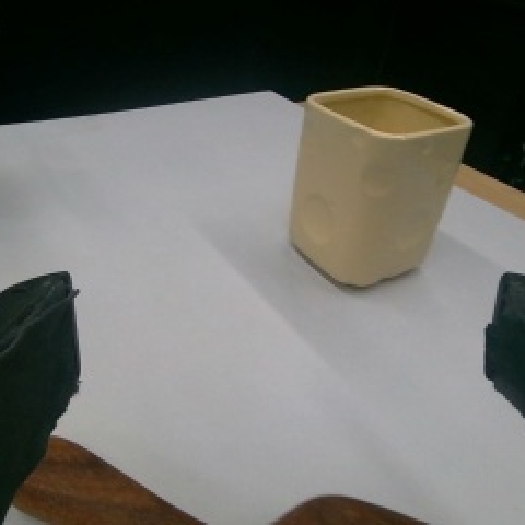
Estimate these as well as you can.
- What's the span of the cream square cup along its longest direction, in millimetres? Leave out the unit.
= 137
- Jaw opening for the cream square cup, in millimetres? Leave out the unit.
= 96
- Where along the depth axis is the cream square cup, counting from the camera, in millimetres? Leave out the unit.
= 253
